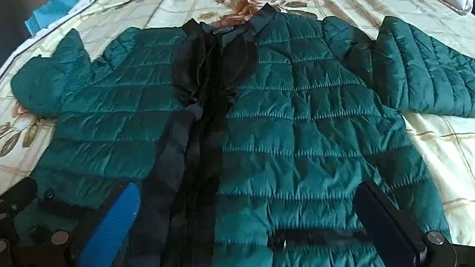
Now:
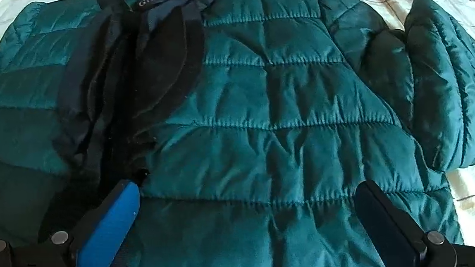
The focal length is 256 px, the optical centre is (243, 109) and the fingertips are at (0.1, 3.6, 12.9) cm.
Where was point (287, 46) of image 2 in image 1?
[302, 52]
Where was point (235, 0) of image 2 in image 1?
[272, 29]
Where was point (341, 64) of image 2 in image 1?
[332, 59]
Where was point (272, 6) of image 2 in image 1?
[294, 32]
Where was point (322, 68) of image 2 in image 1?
[321, 61]
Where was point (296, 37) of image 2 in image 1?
[308, 48]
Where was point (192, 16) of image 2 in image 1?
[248, 39]
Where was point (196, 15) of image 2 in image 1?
[250, 39]
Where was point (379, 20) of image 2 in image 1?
[362, 35]
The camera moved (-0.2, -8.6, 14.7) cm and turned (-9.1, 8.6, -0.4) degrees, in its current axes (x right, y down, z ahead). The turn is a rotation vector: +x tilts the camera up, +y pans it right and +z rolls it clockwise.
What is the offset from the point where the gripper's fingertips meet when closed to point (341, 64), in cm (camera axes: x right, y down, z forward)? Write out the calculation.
Match in image 1: (332, 59)
Lens distortion: small
Corrected for the turn = (332, 59) rotated by (9.1, -8.6, 0.4) degrees = (294, 18)
Parallax in x = 294 - 341 = -47 px
Pixels from centre = 294 - 243 = 51 px
Depth = (focal length * move right - pixels from centre * move ahead) / parallax = (256 * (-0.2) - 51 * 14.7) / (-47) = (-51.2 - 749.7) / (-47) = -800.9 / (-47) = 17.0 cm
Right of the camera ~ 6.9 cm
Down from the camera ~ -3.2 cm
Offset = (right, down, depth) - fingertips = (6.9, -3.2, 17.0) - (0.1, 3.6, 12.9) = (6.8, -6.8, 4.1) cm
Would closing now pinch that exact spot? no
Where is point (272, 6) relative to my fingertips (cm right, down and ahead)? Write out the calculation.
Match in image 1: (294, 32)
Lens distortion: small
Corrected for the turn = (294, 32) rotated by (9.1, -8.6, 0.4) degrees = (257, -13)
Parallax in y = -13 - 6 = -19 px
Pixels from centre = -13 - 109 = -122 px
Depth = (focal length * move down - pixels from centre * move ahead) / parallax = (256 * (-8.6) - (-122) * 14.7) / (-19) = (-2201.6 - (-1793.4)) / (-19) = -408.2 / (-19) = 21.5 cm
Right of the camera ~ 2.6 cm
Down from the camera ~ -9.3 cm
Offset = (right, down, depth) - fingertips = (2.6, -9.3, 21.5) - (0.1, 3.6, 12.9) = (2.5, -12.9, 8.6) cm
Would closing now pinch that exact spot? no
